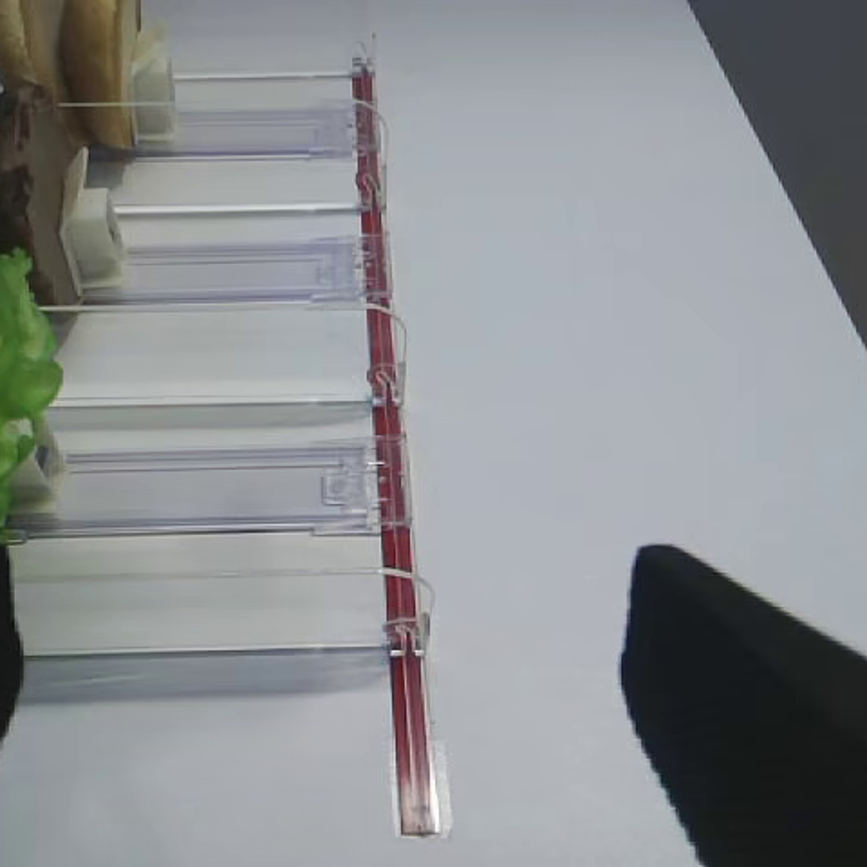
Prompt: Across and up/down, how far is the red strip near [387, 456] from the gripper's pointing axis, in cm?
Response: right by 2.5, down by 7.5

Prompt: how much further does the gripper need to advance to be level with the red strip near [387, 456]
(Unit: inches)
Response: 8.0

